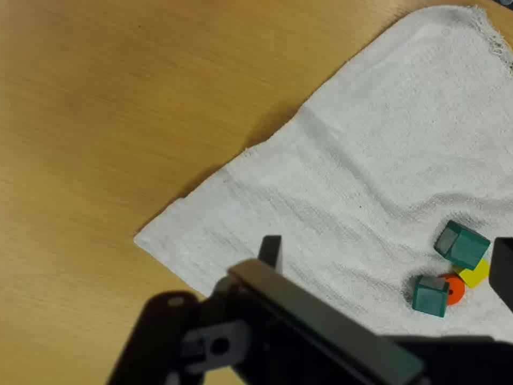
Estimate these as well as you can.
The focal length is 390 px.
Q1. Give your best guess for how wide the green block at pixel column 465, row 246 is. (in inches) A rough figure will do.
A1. 2 in

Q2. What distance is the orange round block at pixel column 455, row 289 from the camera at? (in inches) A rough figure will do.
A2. 17 in

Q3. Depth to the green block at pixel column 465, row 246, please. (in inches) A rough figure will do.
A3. 16 in

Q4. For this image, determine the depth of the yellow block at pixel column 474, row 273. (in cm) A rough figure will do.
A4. 44 cm

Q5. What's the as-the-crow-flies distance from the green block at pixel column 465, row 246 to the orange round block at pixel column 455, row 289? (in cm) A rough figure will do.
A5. 6 cm

